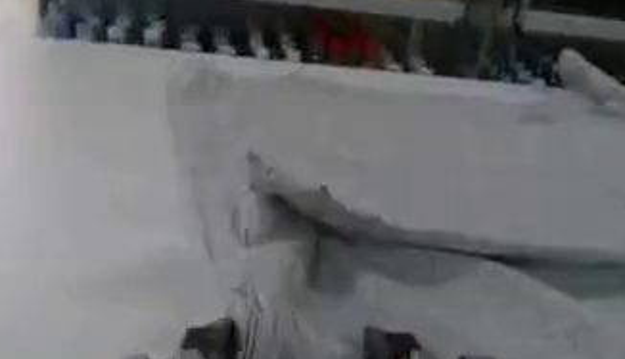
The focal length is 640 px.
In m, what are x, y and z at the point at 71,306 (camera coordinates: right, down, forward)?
(-0.091, 0.047, 0.230)

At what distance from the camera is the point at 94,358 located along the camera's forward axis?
21.0 centimetres

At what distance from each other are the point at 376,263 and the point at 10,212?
16.6cm

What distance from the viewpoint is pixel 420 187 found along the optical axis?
0.36 meters

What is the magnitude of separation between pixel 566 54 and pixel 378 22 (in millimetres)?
929

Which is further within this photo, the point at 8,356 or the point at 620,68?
the point at 620,68

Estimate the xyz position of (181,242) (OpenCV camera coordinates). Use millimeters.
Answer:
(-59, 28, 281)

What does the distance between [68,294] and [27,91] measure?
22.0cm

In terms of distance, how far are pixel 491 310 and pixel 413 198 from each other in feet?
0.35

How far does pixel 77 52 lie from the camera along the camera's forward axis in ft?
1.59

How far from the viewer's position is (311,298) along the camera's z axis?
241 mm

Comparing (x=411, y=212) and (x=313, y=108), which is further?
(x=313, y=108)

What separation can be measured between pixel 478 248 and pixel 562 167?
6.62 inches

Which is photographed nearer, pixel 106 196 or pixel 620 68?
pixel 106 196

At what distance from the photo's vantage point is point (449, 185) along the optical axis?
37.4 centimetres

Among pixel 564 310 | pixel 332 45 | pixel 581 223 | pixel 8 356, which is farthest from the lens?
pixel 332 45

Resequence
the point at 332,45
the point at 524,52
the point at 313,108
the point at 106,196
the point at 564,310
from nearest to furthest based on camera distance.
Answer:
the point at 564,310, the point at 106,196, the point at 313,108, the point at 332,45, the point at 524,52

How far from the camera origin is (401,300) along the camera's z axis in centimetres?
25.1

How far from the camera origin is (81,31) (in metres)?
1.27

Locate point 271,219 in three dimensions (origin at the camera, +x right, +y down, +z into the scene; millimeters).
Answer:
(-19, 18, 283)

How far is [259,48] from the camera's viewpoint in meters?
1.34

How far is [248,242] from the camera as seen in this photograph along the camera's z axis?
274mm

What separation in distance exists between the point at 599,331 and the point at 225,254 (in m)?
0.15
